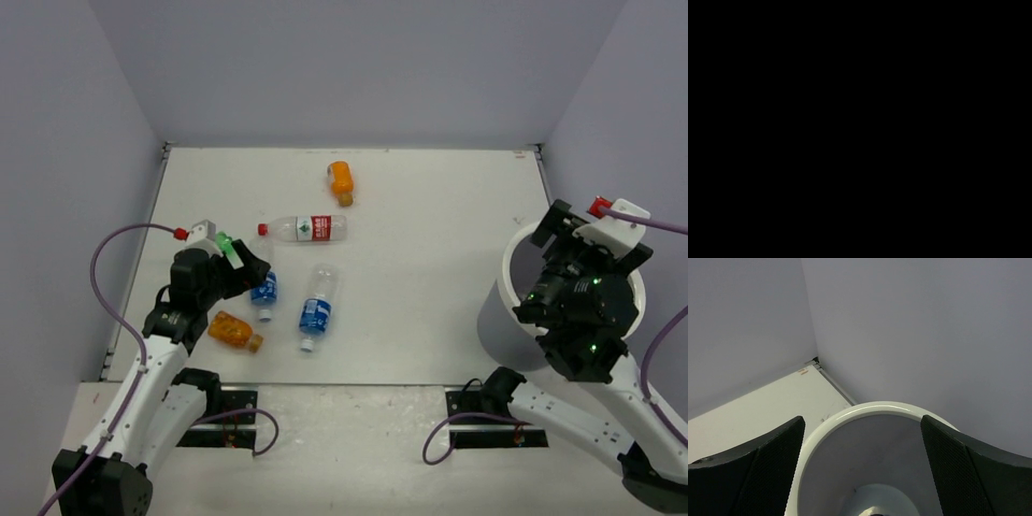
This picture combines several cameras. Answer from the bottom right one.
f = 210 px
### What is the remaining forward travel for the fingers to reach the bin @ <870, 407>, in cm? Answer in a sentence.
The forward offset of the bin @ <870, 407> from the gripper's fingertips along the gripper's pointing direction is 11.2 centimeters.

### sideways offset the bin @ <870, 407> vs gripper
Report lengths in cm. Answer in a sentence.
Relative to the jaws, the side-to-side position of the bin @ <870, 407> is 1.2 centimeters right.

